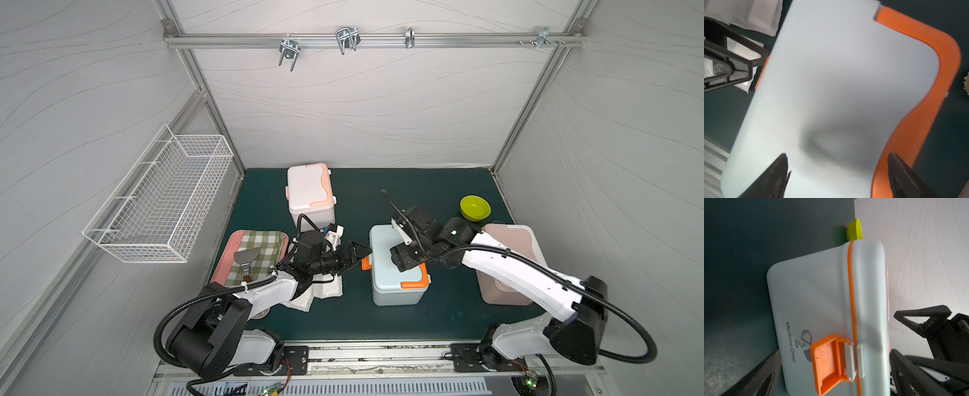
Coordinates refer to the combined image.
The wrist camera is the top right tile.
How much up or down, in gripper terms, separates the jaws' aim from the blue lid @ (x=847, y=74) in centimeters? You need 5 centimetres up.
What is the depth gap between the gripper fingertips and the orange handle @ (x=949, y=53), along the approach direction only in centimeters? Something like 4 centimetres.
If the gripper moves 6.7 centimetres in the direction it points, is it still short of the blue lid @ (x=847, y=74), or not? nope
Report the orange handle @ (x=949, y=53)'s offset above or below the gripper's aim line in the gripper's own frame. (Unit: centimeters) Target offset 6 centimetres up.
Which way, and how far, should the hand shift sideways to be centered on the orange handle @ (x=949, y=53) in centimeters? From here, 9 centimetres to the right.
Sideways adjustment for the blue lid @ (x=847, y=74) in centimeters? Probably 1 centimetre to the right.
